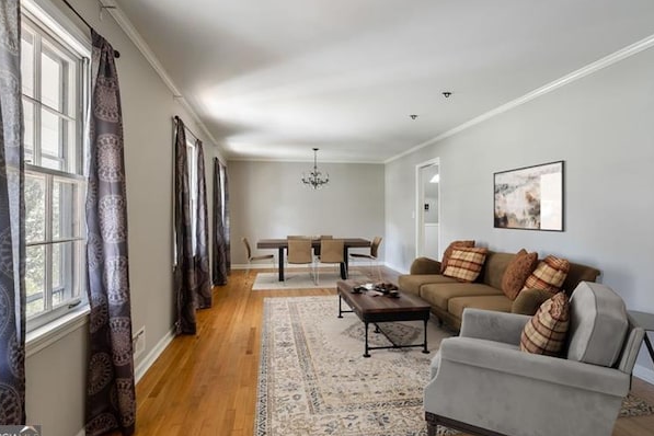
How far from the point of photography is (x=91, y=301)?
6.23 ft

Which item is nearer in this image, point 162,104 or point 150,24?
point 150,24

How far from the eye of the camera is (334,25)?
2.31 metres

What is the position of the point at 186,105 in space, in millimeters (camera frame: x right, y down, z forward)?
(-1653, -1324, 3956)

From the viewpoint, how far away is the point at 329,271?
24.2 ft

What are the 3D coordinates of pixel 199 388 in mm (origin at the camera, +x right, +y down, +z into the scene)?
(-935, 1252, 2490)

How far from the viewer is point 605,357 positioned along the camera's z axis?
1.55 metres

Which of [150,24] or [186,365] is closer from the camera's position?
[150,24]

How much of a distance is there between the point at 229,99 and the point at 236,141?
2.37m

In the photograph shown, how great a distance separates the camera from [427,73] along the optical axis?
3.12 meters

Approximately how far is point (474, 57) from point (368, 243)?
4.07 meters

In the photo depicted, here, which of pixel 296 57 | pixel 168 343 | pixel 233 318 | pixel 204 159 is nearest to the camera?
pixel 296 57

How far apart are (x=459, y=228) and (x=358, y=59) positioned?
10.7 ft

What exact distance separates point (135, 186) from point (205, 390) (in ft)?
5.26

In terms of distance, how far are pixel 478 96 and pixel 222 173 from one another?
189 inches

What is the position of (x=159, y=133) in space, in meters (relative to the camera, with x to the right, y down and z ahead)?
(-1.55, -0.79, 3.11)

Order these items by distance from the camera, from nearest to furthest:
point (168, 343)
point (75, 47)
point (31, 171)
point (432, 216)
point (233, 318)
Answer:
1. point (31, 171)
2. point (75, 47)
3. point (168, 343)
4. point (233, 318)
5. point (432, 216)

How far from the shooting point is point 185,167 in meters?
3.72

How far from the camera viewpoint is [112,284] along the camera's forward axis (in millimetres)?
1967

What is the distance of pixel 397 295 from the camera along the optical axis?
3.46 metres

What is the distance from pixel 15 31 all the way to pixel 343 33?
1.84 metres

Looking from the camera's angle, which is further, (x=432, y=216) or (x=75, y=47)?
(x=432, y=216)

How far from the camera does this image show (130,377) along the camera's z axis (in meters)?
1.99
